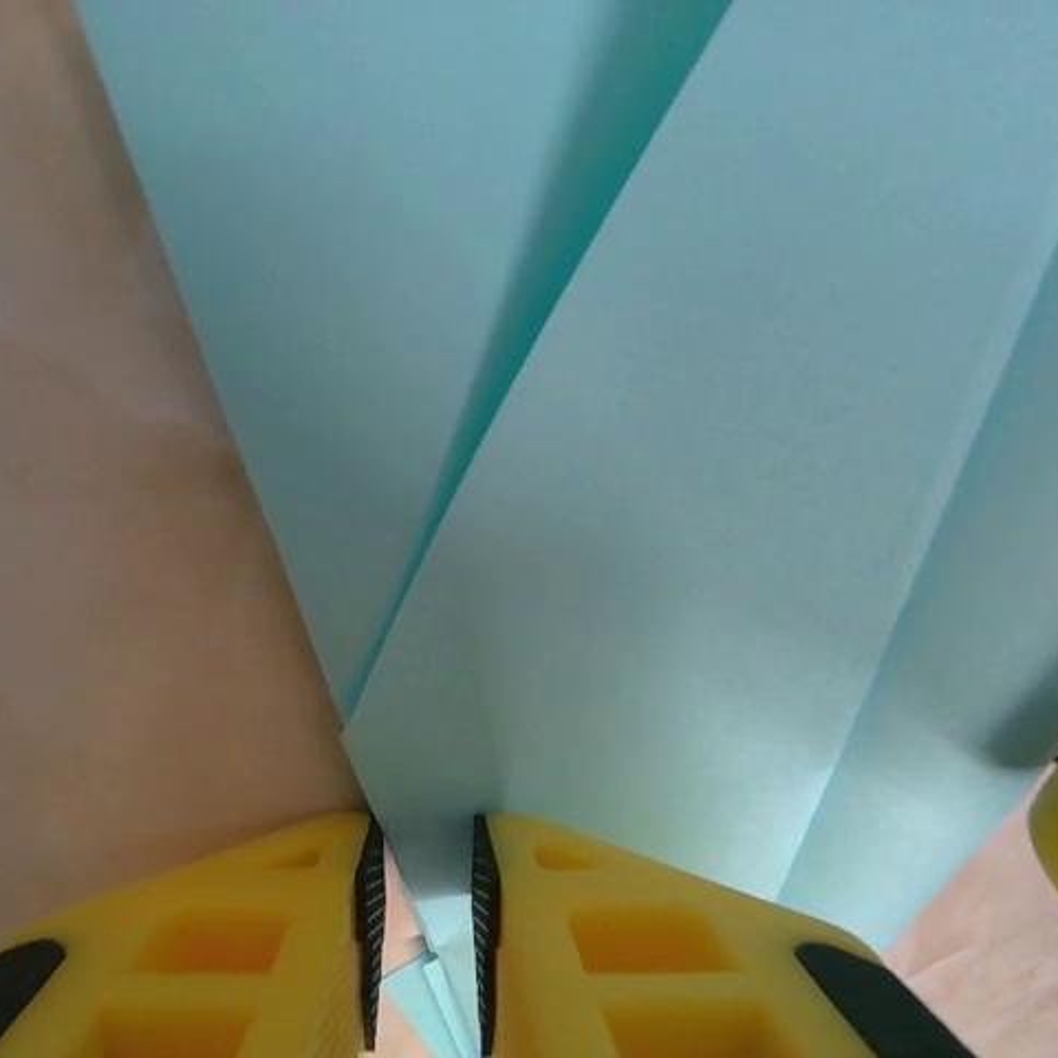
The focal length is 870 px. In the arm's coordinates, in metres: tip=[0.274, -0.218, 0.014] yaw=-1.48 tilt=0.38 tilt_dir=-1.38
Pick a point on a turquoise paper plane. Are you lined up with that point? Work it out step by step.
Turquoise paper plane: pixel (726, 441)
Going straight down, the gripper lands at: (431, 852)
Offset right in the picture ≈ 0.028 m
Offset up in the picture ≈ 0.045 m
Picture right, in the arm's axes = (cos(yaw), sin(yaw)) = (cos(-1.48), sin(-1.48)) = (0.091, -0.996)
Picture up, in the arm's axes = (-sin(yaw), cos(yaw)) = (0.996, 0.091)
Move = offset right · picture right + offset up · picture up = 0.028 · (0.091, -0.996) + 0.045 · (0.996, 0.091) = (0.047, -0.024) m
New position = tip + move = (0.274, -0.218) + (0.047, -0.024) = (0.321, -0.242) m
Distance to move = √(0.047² + (-0.024)²) = 0.053 m
Lined up (within 0.02 m)? 0.053 ≥ 0.02, so no
